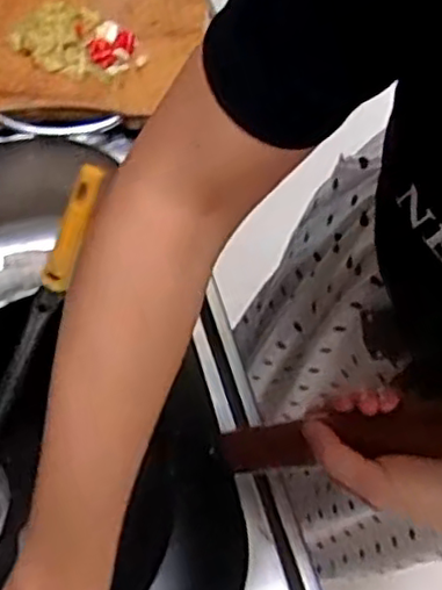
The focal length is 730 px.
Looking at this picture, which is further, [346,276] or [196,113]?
[346,276]

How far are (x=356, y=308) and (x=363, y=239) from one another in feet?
0.180

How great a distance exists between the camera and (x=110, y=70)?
0.650 metres

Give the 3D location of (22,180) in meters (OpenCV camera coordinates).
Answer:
(-0.196, -0.113, 0.710)

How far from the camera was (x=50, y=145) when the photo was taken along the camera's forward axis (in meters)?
0.679

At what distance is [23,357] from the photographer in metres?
0.635

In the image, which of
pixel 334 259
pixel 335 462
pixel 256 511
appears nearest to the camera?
pixel 335 462

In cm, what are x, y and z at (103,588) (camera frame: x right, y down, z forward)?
(-5.8, 14.3, 37.2)

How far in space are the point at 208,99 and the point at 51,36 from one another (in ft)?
1.304

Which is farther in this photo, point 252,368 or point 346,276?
point 252,368

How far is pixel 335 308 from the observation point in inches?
24.09

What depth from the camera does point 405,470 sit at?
41.4 centimetres

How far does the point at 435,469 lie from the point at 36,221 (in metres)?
0.503

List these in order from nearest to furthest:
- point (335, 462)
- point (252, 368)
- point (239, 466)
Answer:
point (335, 462)
point (239, 466)
point (252, 368)

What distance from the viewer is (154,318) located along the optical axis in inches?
14.50

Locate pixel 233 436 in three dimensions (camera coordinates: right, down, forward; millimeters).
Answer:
(8, 89, 481)

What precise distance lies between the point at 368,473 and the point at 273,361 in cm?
35.1

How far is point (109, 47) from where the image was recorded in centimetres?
65.3

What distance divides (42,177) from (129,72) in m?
0.139

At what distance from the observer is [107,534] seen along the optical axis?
1.232 ft

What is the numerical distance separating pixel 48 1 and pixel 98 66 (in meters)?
0.087

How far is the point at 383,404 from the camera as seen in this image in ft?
1.388
